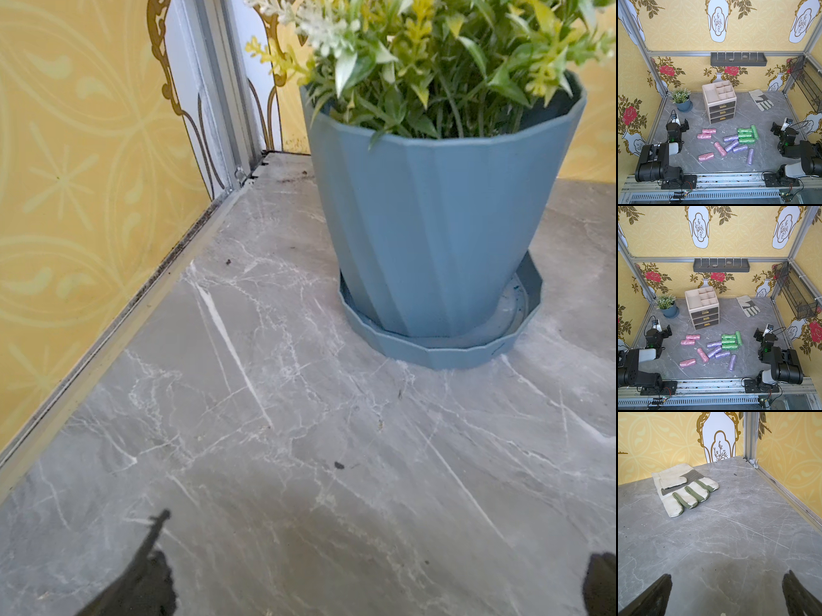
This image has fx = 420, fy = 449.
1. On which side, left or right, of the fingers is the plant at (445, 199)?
right
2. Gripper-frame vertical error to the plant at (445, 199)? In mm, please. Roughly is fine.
57 up
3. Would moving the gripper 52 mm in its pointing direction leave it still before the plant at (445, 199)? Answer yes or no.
yes
